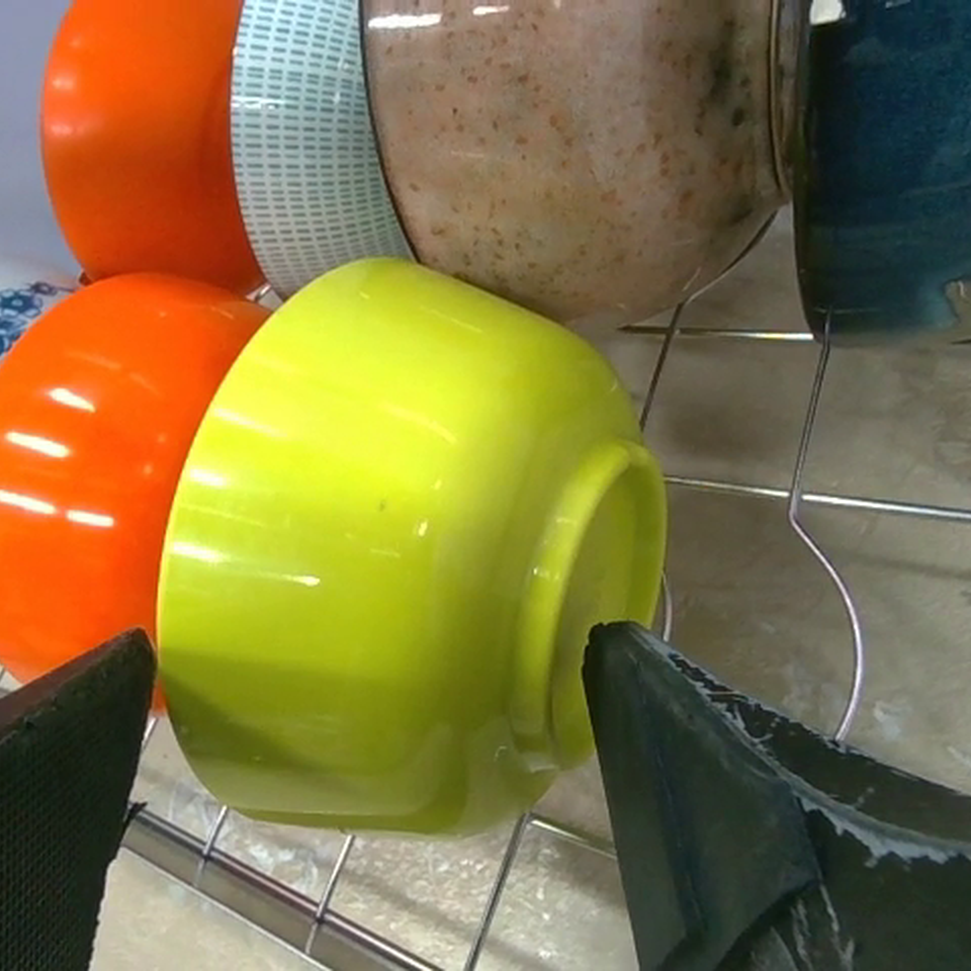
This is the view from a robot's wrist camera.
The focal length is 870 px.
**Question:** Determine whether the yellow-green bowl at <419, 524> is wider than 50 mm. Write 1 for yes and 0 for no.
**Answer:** 1

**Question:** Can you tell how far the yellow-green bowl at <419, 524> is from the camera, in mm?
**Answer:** The yellow-green bowl at <419, 524> appears at a camera distance of 123 mm.

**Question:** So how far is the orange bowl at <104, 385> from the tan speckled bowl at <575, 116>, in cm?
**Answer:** From the orange bowl at <104, 385> to the tan speckled bowl at <575, 116> it is 10.5 cm.

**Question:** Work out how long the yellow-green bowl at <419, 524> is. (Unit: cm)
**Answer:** The maximum extent of the yellow-green bowl at <419, 524> is roughly 9.4 cm.

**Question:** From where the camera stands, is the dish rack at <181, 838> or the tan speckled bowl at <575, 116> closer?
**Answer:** Between the dish rack at <181, 838> and the tan speckled bowl at <575, 116>, the one that comes first in depth is the tan speckled bowl.

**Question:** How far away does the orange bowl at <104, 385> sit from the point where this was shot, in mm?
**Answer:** The orange bowl at <104, 385> appears at a camera distance of 177 mm.

